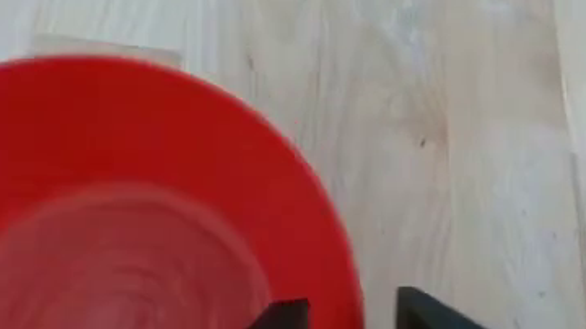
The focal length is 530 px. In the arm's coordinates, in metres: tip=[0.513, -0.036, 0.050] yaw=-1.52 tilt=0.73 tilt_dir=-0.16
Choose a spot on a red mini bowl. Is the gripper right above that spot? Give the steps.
Red mini bowl: at (52, 307)
Going straight down, the gripper lands at: (347, 305)
Offset right in the image ≈ -0.065 m
Offset up in the image ≈ 0.002 m
Image right, in the arm's axes = (cos(yaw), sin(yaw)) = (cos(-1.52), sin(-1.52)) = (0.051, -0.999)
Image up, in the arm's axes = (-sin(yaw), cos(yaw)) = (0.999, 0.051)
Move = offset right × image right + offset up × image up = -0.065 × (0.051, -0.999) + 0.002 × (0.999, 0.051) = (-0.001, 0.065) m
Target = tip + move = (0.513, -0.036) + (-0.001, 0.065) = (0.512, 0.029) m
Length of the move = √((-0.001)² + 0.065²) = 0.065 m
Lined up (within 0.02 m)? 0.065 ≥ 0.02, so no
